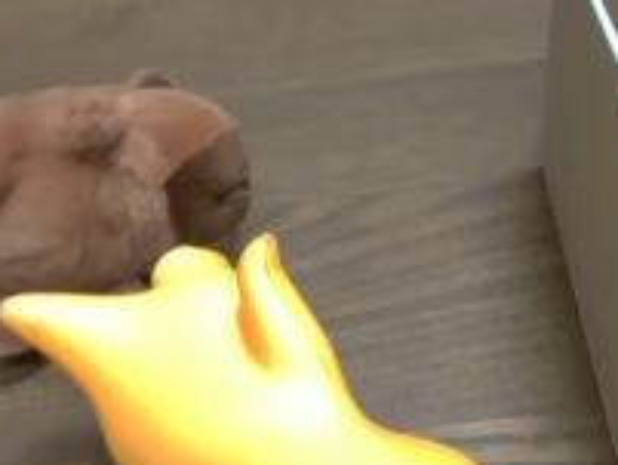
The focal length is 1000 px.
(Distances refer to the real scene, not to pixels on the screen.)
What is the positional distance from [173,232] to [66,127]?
2.02 inches

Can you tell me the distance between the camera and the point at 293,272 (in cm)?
36.7

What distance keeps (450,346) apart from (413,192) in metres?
0.084

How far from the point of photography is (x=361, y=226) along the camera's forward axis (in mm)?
385

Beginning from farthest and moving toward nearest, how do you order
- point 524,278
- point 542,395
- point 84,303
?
point 524,278, point 542,395, point 84,303

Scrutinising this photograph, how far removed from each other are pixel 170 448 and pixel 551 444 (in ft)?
0.383

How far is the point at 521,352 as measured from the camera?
0.330 m

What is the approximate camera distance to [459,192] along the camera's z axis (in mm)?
398

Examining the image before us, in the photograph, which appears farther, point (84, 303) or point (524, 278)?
point (524, 278)

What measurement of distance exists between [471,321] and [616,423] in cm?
6.3

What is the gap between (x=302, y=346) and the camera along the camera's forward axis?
9.64 inches

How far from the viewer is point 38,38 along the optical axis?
53.9 centimetres

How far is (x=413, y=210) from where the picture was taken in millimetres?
391

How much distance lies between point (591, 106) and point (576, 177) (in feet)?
0.105

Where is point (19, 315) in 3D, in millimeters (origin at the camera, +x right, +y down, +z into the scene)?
(-79, 23, 267)

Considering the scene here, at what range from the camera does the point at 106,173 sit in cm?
32.2

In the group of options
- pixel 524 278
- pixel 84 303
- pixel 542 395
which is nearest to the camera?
pixel 84 303

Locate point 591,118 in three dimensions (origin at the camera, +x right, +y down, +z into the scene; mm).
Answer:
(84, -35, 316)

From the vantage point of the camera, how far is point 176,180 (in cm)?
33.2

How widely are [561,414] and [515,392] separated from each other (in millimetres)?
15

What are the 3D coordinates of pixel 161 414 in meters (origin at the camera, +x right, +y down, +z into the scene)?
(-0.037, 0.045, 0.249)
